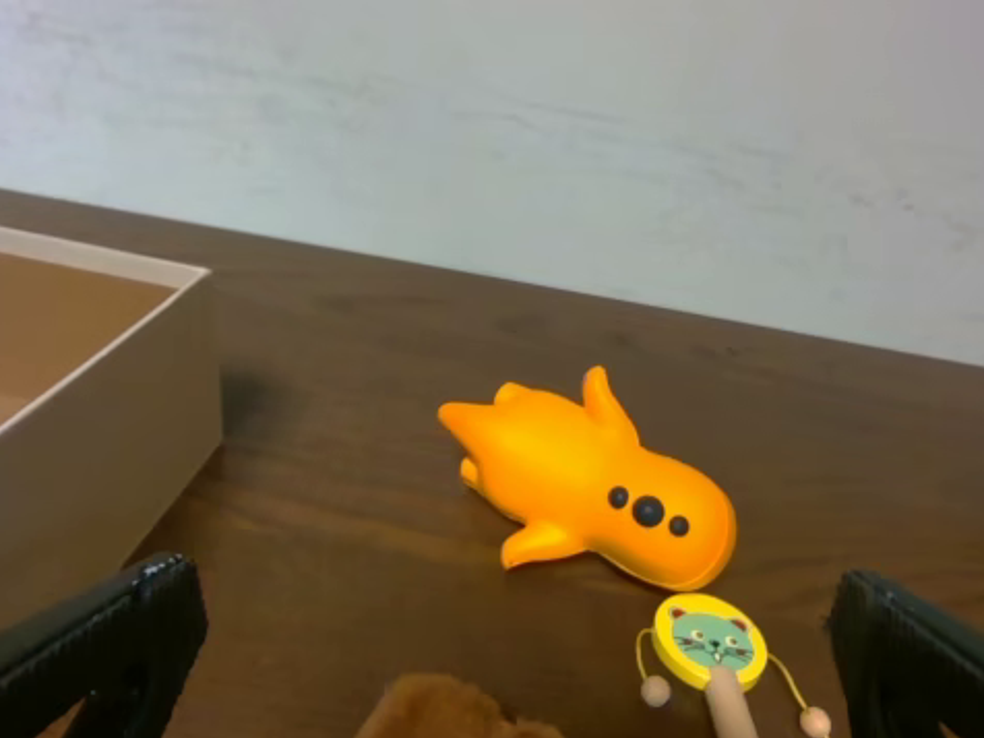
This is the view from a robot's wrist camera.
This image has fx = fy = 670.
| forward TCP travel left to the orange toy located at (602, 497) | 180 mm |
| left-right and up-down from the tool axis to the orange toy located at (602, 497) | 40 mm right / 107 mm down |
